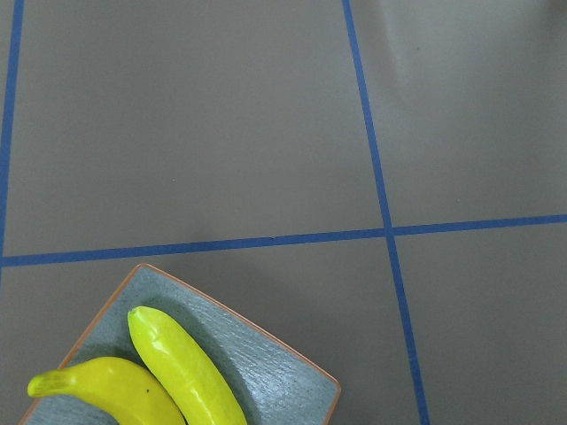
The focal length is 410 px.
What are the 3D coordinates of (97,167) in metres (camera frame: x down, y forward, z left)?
(-0.050, 0.439, 0.199)

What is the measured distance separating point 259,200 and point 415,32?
1.081ft

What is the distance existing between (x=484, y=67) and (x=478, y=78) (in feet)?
0.07

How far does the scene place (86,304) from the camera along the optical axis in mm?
400

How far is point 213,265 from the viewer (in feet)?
1.41

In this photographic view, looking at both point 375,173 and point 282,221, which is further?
point 375,173

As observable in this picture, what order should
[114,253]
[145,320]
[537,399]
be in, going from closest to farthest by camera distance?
[145,320]
[114,253]
[537,399]

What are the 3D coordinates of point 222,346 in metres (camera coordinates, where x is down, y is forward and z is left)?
(0.117, 0.363, 0.054)

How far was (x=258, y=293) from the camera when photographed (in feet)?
1.41

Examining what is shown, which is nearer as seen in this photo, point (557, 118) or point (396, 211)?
point (396, 211)

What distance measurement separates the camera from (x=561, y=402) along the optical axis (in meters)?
0.45

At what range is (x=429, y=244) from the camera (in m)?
0.47

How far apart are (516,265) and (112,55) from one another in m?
0.54

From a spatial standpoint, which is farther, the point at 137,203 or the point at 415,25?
the point at 415,25

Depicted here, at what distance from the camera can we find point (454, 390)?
433 mm

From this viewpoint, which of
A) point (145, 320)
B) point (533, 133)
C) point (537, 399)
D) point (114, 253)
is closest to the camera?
point (145, 320)

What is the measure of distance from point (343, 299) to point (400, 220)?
117 mm

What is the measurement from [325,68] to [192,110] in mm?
177

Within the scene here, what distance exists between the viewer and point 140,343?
0.33 meters

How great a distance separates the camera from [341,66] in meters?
0.53

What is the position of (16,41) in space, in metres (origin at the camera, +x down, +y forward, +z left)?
(-0.196, 0.463, 0.303)

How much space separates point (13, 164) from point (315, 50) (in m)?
0.37

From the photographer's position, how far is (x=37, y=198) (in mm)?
420
